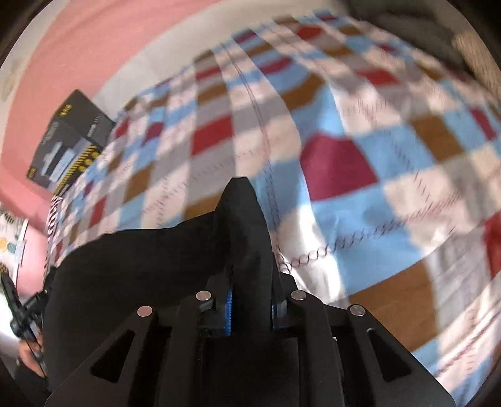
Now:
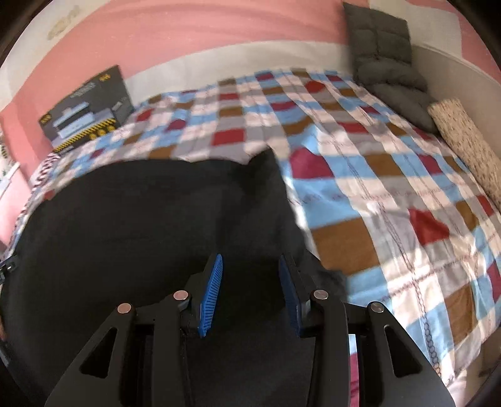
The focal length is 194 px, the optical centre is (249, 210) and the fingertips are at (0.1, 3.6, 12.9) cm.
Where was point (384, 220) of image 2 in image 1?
[456, 254]
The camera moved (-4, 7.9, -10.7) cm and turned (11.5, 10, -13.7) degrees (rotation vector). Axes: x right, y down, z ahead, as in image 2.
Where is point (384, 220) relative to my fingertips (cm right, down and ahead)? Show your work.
Same point in image 1: (456, 254)
Lens distortion: too large to triangulate
Estimated depth ~ 20.8 cm
Right of the camera ~ 17.8 cm
Down from the camera ~ 1.4 cm
Offset = (right, down, depth) - fingertips = (17.8, 1.4, 20.8) - (0.1, 3.6, 12.9) = (17.7, -2.2, 7.9) cm
Would the fingertips close on that exact spot? no
